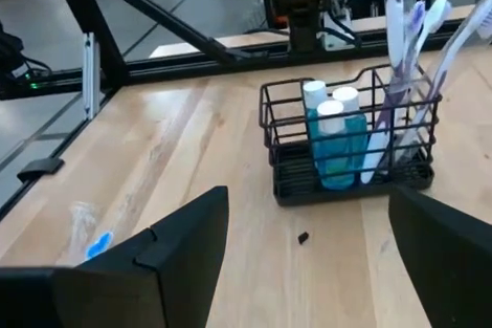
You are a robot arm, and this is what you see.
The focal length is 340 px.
In a straight line, how far is the toothbrush @ x=485, y=22 from the fingertips?
Answer:
0.188 metres
my fingertips and the holder @ x=300, y=190, less than 0.45 metres apart? True or false?
Answer:
True
